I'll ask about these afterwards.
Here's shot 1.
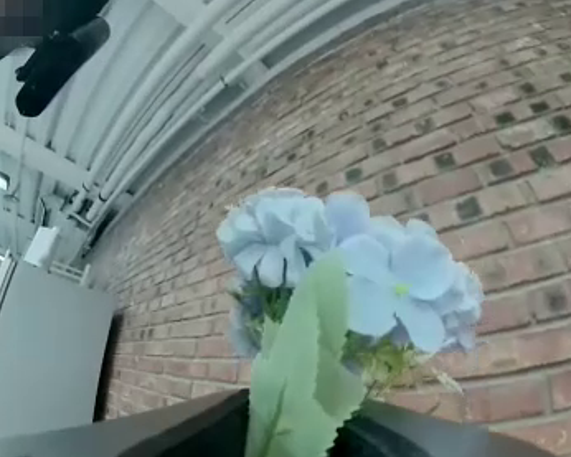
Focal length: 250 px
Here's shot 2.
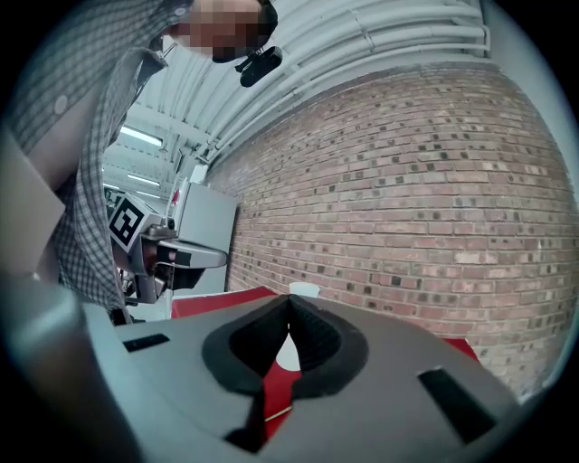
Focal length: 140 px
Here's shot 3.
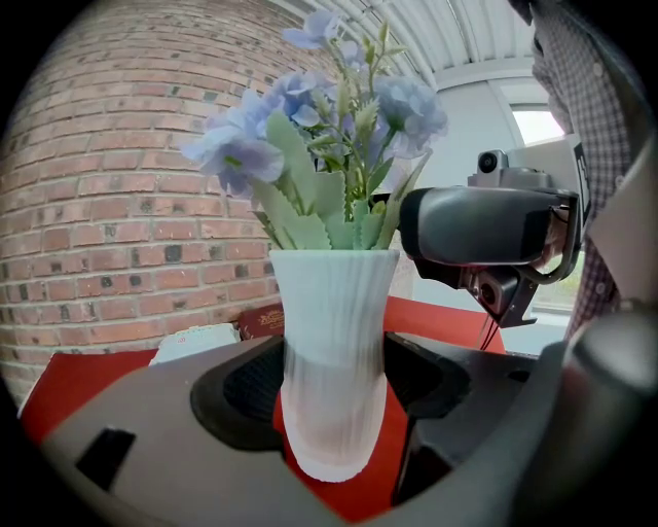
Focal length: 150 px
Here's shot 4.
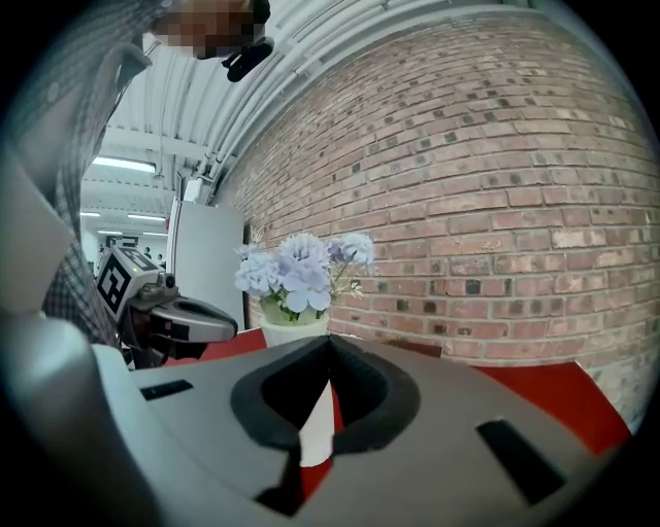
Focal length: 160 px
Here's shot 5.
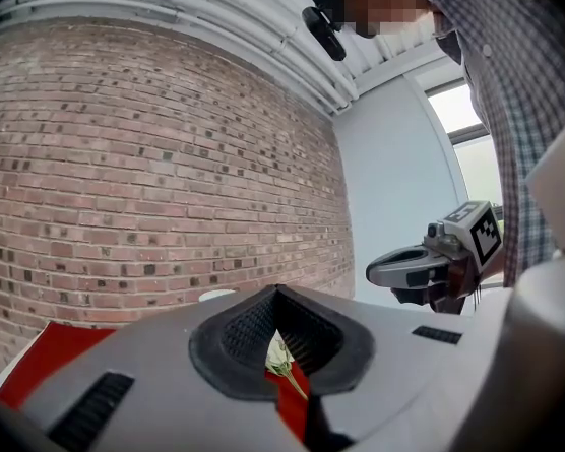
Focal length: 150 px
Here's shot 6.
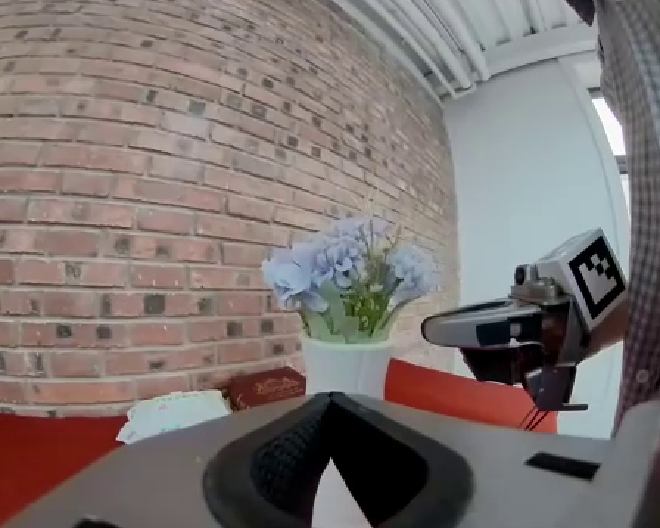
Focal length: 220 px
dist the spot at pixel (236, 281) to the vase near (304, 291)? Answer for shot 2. It comes to 44.6 inches.
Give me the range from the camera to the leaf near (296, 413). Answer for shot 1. Close to 2.5 inches.
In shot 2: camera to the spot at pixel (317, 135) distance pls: The spot at pixel (317, 135) sits about 35.5 inches away.
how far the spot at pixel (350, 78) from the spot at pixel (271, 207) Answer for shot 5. Roughly 72.9 inches in a straight line.
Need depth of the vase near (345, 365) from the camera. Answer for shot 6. Roughly 5.6 inches.
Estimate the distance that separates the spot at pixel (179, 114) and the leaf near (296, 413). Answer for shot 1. About 64.3 inches, straight-line.
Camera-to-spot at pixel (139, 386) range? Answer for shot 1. Around 27.9 inches.
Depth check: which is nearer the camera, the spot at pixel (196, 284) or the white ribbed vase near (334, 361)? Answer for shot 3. The white ribbed vase near (334, 361) is in front.
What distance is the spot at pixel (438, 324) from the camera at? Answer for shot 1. Its depth is about 3.4 inches.
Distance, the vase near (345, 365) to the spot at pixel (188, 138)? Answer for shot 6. I get 22.6 inches.
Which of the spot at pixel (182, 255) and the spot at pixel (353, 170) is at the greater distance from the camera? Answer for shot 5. That's the spot at pixel (353, 170).
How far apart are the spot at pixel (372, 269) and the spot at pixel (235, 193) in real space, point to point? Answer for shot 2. roughly 61.7 inches
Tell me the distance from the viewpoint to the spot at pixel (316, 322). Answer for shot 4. 6.0 inches or so.
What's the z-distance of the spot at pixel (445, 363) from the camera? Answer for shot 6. It's about 51.0 inches away.
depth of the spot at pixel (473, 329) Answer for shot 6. Depth: 6.5 inches.
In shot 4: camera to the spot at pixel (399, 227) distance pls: Looks like 18.5 inches.
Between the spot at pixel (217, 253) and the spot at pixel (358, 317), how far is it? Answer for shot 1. Around 28.4 inches.
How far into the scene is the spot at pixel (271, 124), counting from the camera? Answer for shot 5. It's about 37.5 inches away.
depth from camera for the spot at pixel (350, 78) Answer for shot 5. About 49.7 inches.
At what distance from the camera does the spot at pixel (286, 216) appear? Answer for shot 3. I'd say 2.5 inches.
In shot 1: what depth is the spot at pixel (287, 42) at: Estimated at 43.2 inches.
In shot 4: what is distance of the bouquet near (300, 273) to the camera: I'd estimate 5.7 inches.
